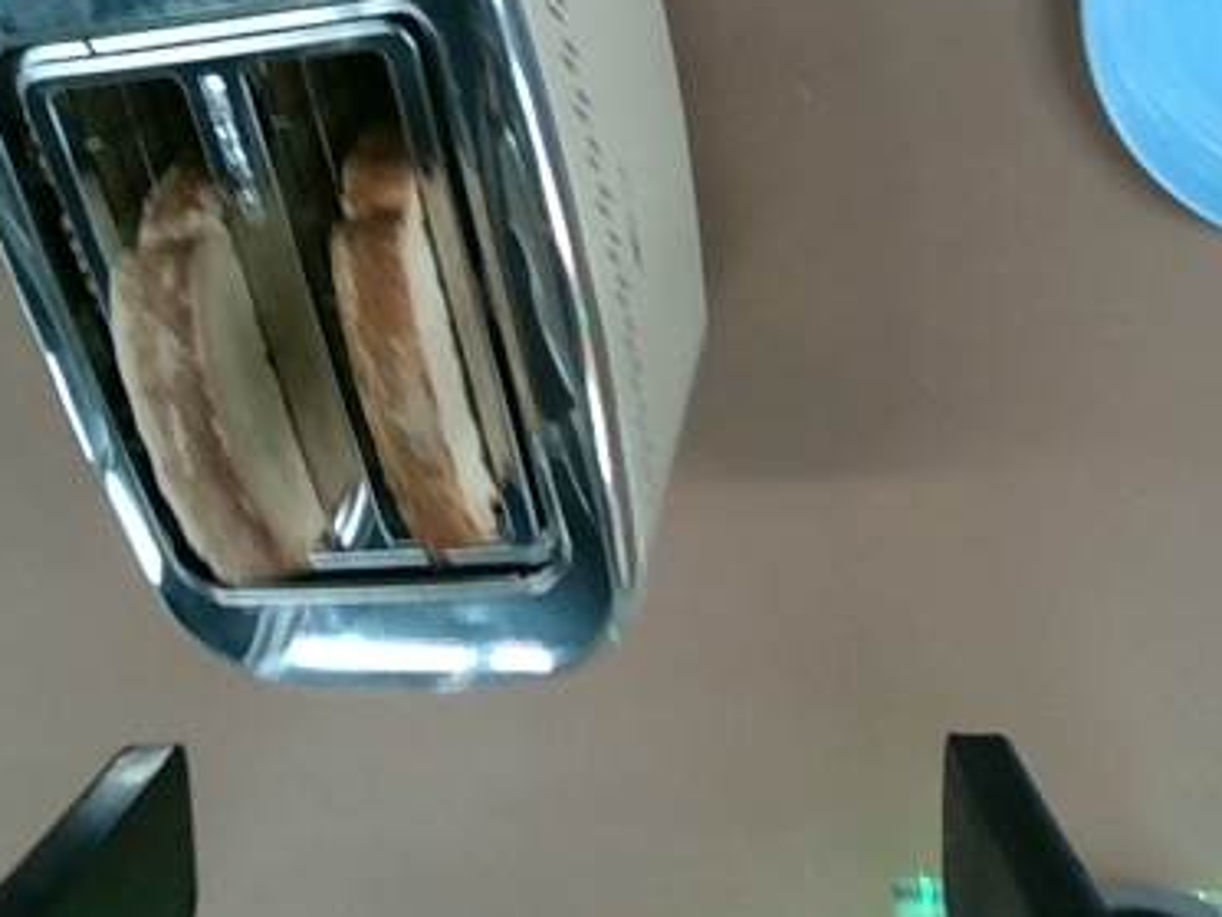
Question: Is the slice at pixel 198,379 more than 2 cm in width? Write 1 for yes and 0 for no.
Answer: 1

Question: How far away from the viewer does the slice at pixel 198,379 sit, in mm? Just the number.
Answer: 290

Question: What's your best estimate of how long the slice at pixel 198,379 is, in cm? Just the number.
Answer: 9.9

